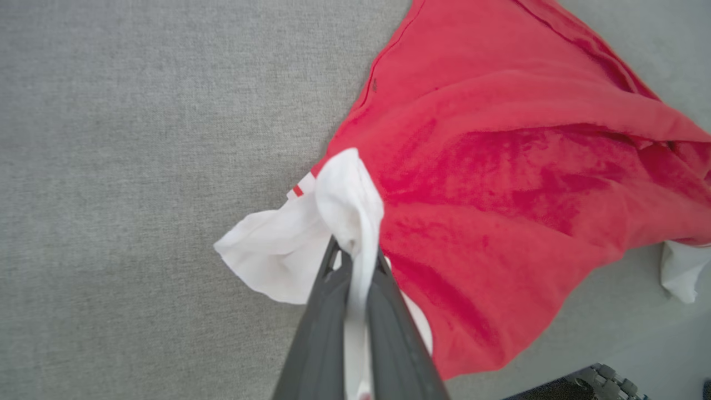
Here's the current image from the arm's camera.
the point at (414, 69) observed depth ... 7.5 in
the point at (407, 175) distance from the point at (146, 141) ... 5.9 in
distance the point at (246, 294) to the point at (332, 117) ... 4.5 in
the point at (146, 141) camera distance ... 5.7 in
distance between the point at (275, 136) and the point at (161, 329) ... 4.7 in
